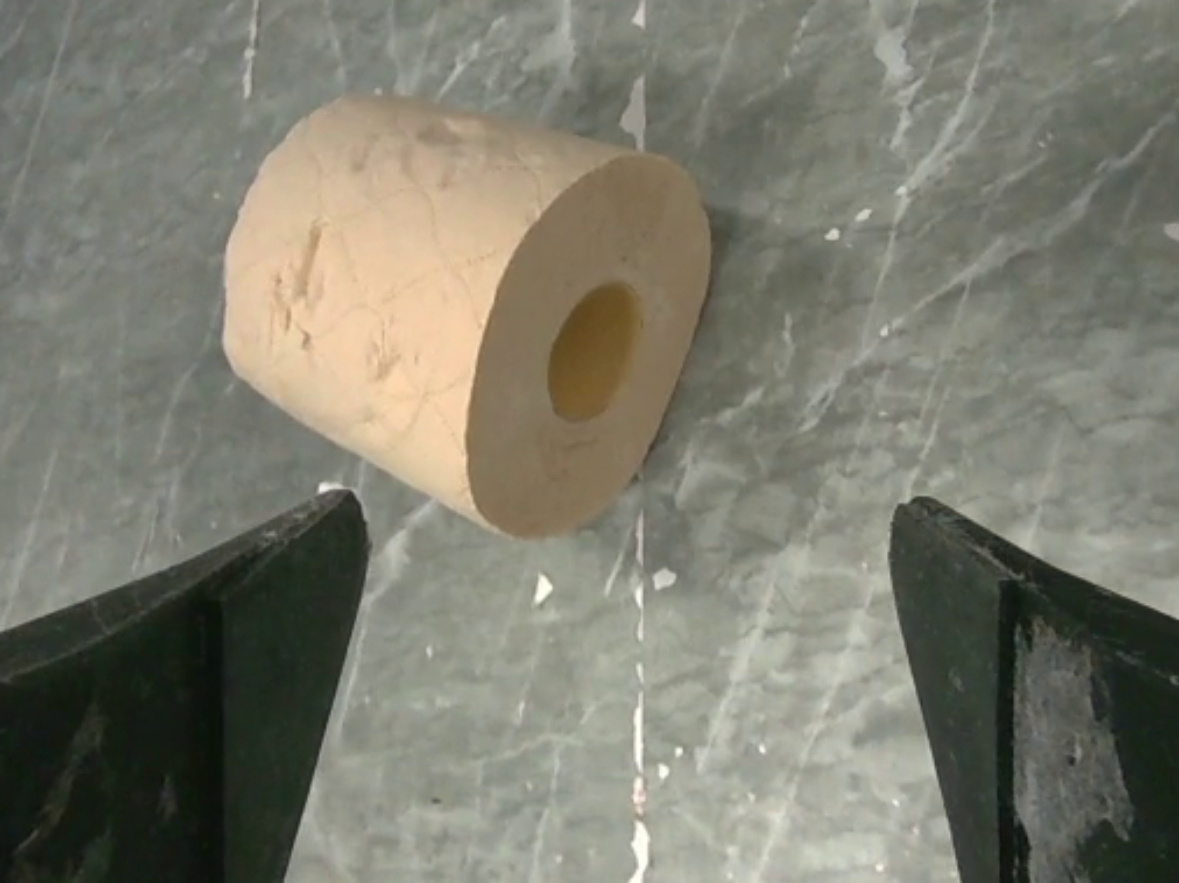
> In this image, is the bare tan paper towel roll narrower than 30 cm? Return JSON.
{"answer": true}
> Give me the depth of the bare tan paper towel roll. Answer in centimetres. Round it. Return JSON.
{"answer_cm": 22}
